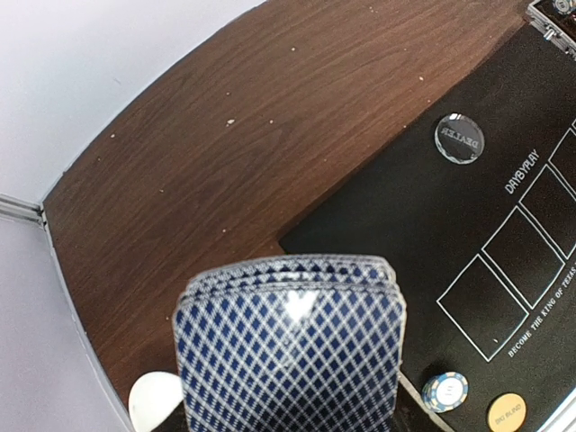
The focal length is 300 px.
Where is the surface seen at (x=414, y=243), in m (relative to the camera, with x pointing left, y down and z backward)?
(-0.122, 0.019, -0.296)

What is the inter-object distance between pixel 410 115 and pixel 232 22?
327mm

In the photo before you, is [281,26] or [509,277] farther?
[281,26]

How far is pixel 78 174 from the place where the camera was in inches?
16.34

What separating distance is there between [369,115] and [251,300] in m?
0.32

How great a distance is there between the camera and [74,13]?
0.25 meters

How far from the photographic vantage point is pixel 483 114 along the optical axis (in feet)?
1.01

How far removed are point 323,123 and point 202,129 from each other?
0.524ft

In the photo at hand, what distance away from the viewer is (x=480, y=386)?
250 mm

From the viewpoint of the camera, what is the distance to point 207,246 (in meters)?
0.34

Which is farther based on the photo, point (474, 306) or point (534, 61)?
point (534, 61)

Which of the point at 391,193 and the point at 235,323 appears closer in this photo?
the point at 235,323

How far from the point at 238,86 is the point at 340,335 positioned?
390mm

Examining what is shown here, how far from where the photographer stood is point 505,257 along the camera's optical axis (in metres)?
0.27

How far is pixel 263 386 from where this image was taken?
63 mm

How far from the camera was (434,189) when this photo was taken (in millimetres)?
303

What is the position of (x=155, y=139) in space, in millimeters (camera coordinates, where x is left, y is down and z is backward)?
(203, -123, -390)

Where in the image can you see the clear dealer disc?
[459,138]
